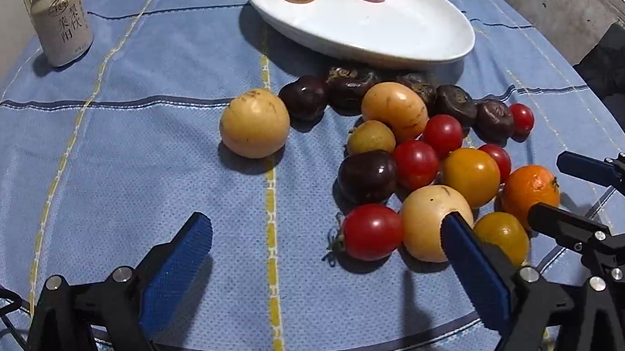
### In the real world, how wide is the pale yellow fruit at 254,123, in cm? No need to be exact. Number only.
4

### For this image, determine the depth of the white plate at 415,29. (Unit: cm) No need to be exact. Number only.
31

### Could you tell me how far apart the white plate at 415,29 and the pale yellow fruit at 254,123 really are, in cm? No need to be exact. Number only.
25

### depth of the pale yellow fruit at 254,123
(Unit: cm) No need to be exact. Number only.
15

